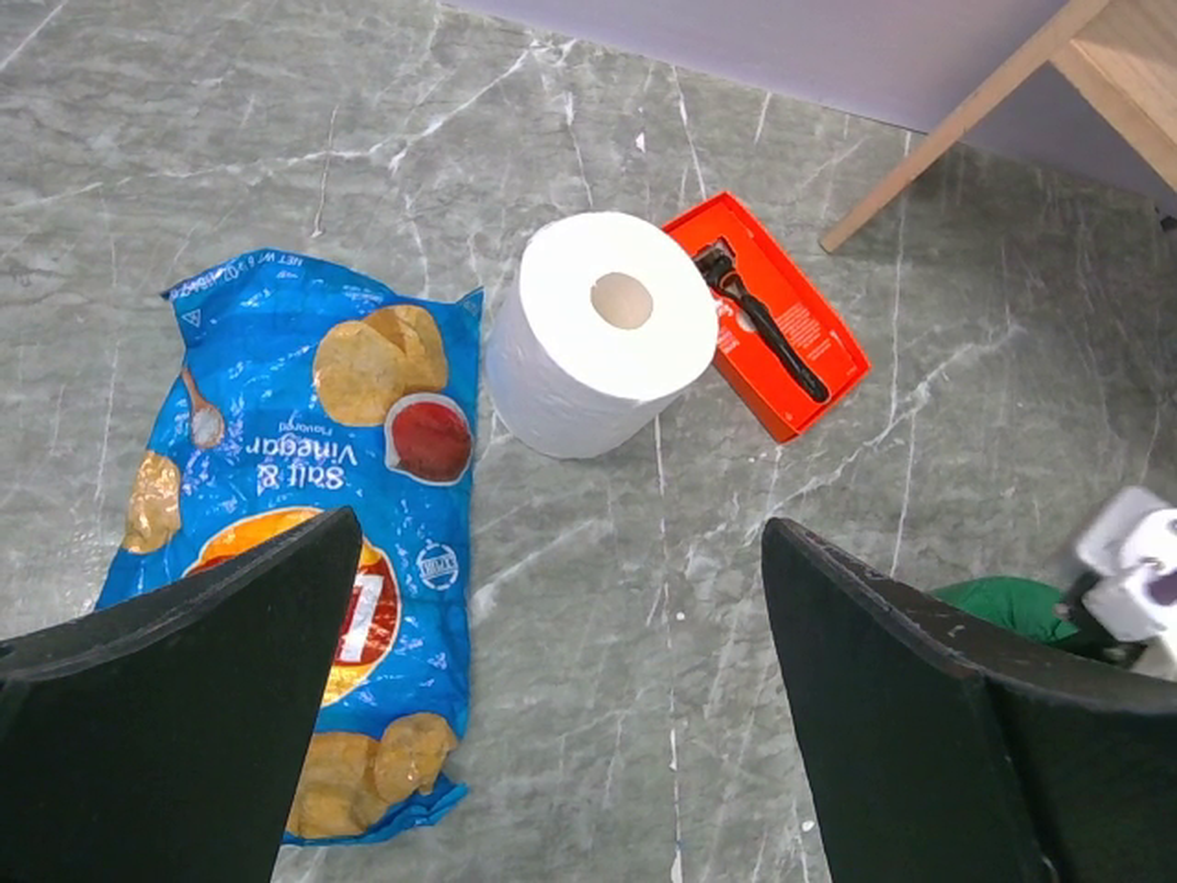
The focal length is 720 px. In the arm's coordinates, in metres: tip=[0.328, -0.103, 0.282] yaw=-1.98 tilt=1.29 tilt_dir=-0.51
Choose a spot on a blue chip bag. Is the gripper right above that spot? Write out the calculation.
Blue chip bag: at (324, 394)
Where the gripper would land: (415, 652)
Error right in the picture ≈ -0.062 m
Error up in the picture ≈ 0.125 m
Picture right, in the arm's axes = (cos(yaw), sin(yaw)) = (cos(-1.98), sin(-1.98)) = (-0.398, -0.917)
Picture up, in the arm's axes = (-sin(yaw), cos(yaw)) = (0.917, -0.398)
Move = error right · picture right + error up · picture up = -0.062 · (-0.398, -0.917) + 0.125 · (0.917, -0.398) = (0.139, 0.007) m
Goal = tip + move = (0.328, -0.103) + (0.139, 0.007) = (0.467, -0.096) m
Length of the move = √(0.139² + 0.007²) = 0.139 m
Lined up (within 0.02 m)? 0.139 ≥ 0.02, so no
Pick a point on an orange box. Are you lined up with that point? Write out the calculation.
Orange box: at (815, 330)
Where the gripper would land: (415, 652)
Error right in the picture ≈ 0.265 m
Error up in the picture ≈ 0.244 m
Picture right, in the arm's axes = (cos(yaw), sin(yaw)) = (cos(-1.98), sin(-1.98)) = (-0.398, -0.917)
Picture up, in the arm's axes = (-sin(yaw), cos(yaw)) = (0.917, -0.398)
Move = error right · picture right + error up · picture up = 0.265 · (-0.398, -0.917) + 0.244 · (0.917, -0.398) = (0.118, -0.340) m
Goal = tip + move = (0.328, -0.103) + (0.118, -0.340) = (0.446, -0.443) m
Length of the move = √(0.118² + (-0.340)²) = 0.360 m
Lined up (within 0.02 m)? 0.360 ≥ 0.02, so no
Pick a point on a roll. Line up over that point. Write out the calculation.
Roll: at (607, 326)
Where the gripper would land: (415, 652)
Error right in the picture ≈ 0.071 m
Error up in the picture ≈ 0.156 m
Picture right, in the arm's axes = (cos(yaw), sin(yaw)) = (cos(-1.98), sin(-1.98)) = (-0.398, -0.917)
Picture up, in the arm's axes = (-sin(yaw), cos(yaw)) = (0.917, -0.398)
Move = error right · picture right + error up · picture up = 0.071 · (-0.398, -0.917) + 0.156 · (0.917, -0.398) = (0.115, -0.127) m
Goal = tip + move = (0.328, -0.103) + (0.115, -0.127) = (0.443, -0.230) m
Length of the move = √(0.115² + (-0.127)²) = 0.171 m
Lined up before the move (within 0.02 m)? 0.171 ≥ 0.02, so no
